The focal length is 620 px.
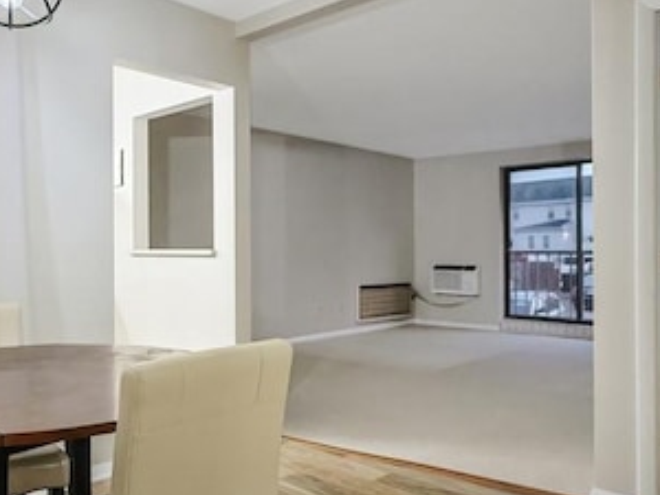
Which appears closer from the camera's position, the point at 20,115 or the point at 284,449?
the point at 20,115

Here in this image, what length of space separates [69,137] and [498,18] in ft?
8.41

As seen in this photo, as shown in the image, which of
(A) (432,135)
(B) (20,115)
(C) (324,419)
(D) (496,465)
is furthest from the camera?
(A) (432,135)

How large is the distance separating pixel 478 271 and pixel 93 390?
770cm

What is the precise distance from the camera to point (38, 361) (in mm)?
1691

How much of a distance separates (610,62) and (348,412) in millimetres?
2479

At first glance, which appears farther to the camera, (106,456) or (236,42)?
(236,42)

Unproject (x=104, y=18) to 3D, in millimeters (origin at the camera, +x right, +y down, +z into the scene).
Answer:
(-1069, -1069, 2880)

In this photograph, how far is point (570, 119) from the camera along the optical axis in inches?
270

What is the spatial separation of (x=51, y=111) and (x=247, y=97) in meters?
1.31

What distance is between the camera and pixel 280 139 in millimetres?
7145

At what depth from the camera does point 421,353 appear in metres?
6.48

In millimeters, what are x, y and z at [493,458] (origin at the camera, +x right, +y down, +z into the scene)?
(809, 1074, 3194)

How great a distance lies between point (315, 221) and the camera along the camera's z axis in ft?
24.9

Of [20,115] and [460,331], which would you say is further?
[460,331]

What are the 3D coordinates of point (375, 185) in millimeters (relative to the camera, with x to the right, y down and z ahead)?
(554, -802, 8545)

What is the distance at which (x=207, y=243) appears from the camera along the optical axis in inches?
213

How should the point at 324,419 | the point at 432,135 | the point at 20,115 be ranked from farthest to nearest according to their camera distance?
the point at 432,135, the point at 324,419, the point at 20,115

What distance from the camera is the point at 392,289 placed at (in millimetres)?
8814

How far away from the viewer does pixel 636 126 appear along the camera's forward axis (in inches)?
103

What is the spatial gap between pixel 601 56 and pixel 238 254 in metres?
2.02

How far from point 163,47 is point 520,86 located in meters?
3.36

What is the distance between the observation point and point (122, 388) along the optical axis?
0.93m
